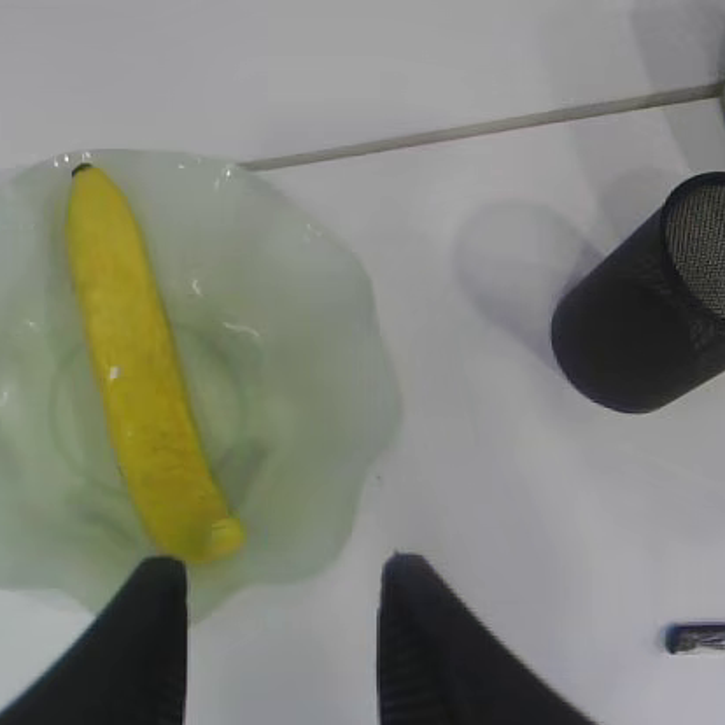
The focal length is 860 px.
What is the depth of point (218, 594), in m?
0.34
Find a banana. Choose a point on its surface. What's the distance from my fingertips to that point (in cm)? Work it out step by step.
Where the fingertips would meet: pixel (285, 619), depth ≈ 12.0 cm
Banana: pixel (181, 503), depth ≈ 35.0 cm
Ahead = object depth − fingertip depth = 35.0 − 12.0 = 23.0 cm
Right of the fingertips ≈ -3.8 cm
Down from the fingertips ≈ 1.3 cm
Straight-line distance = √(ahead² + right² + down²) = √(23.0² + (-3.8)² + 1.3²) = 23.3 cm
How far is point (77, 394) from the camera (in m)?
0.41
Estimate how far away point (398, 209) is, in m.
0.48
